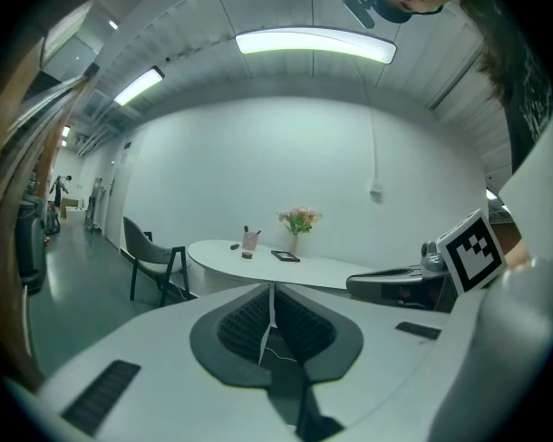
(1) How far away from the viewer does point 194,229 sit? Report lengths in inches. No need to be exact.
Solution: It's 47 inches away.
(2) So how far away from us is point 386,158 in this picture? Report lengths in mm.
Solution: About 946 millimeters from the camera.
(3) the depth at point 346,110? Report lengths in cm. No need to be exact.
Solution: Its depth is about 102 centimeters.
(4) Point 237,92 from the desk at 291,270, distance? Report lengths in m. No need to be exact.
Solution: Roughly 1.96 meters in a straight line.
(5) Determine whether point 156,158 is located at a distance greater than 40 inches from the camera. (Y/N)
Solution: Y
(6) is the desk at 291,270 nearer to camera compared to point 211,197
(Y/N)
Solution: Y
